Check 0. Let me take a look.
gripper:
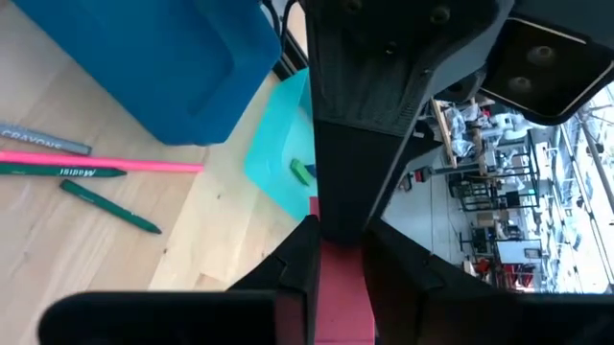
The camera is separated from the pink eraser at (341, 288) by 9.7 cm.
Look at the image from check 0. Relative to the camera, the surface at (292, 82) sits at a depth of 42.0 cm.
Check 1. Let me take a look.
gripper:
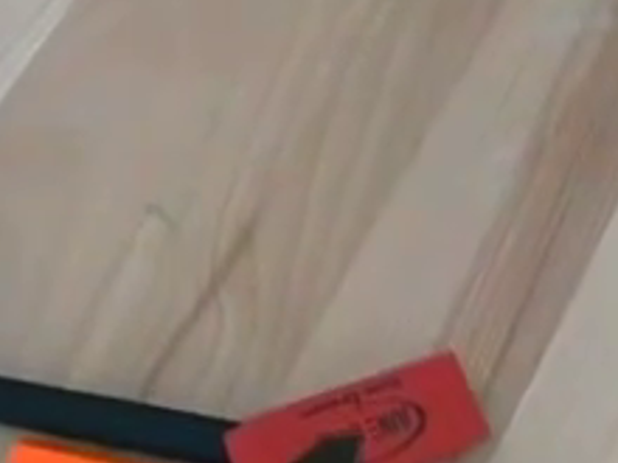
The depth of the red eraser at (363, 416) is 18.4 cm.
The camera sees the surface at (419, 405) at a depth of 18.4 cm.
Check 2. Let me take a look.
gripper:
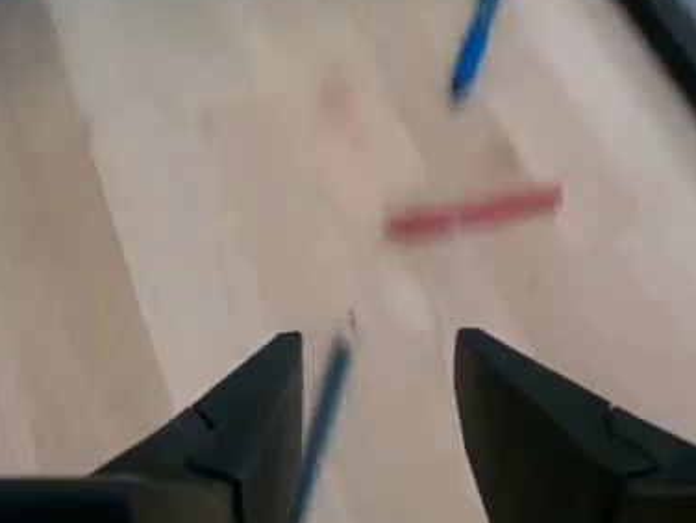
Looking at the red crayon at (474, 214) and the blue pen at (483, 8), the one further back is the blue pen.
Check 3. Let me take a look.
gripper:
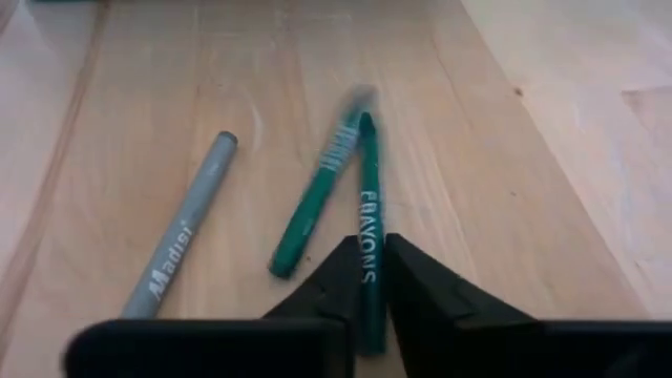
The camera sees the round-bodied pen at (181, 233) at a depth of 9.1 cm.
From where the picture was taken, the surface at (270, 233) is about 9.5 cm away.
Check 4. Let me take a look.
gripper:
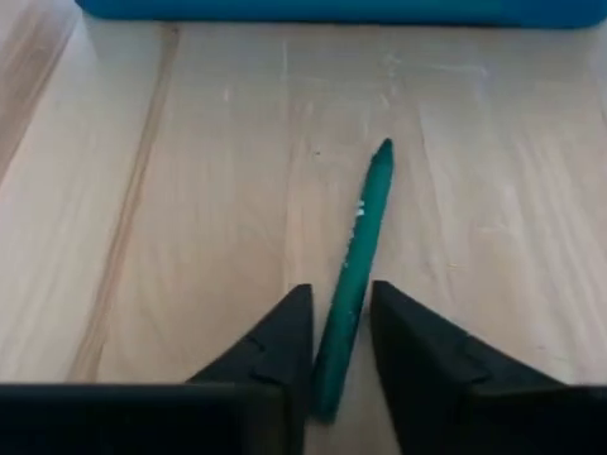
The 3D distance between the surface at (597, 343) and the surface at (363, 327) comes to 4.7 cm.
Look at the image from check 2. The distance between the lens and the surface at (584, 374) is 25.7 cm.
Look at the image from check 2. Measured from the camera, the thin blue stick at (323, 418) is 22.7 cm away.
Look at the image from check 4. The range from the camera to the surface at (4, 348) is 8.7 cm.
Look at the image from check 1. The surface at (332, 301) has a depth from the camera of 20.0 cm.
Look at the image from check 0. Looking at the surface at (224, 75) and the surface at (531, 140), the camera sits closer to the surface at (224, 75).
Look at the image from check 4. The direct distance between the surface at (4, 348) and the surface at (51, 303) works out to 1.2 cm.
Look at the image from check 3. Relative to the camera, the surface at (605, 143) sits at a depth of 11.6 cm.
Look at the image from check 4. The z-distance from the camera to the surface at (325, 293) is 8.7 cm.
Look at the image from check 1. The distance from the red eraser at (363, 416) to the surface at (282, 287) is 3.6 cm.
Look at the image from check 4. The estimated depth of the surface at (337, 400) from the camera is 7.6 cm.
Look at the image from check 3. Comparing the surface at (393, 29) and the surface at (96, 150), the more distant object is the surface at (393, 29).
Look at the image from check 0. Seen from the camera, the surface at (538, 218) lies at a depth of 440.5 cm.
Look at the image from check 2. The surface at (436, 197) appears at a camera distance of 27.5 cm.
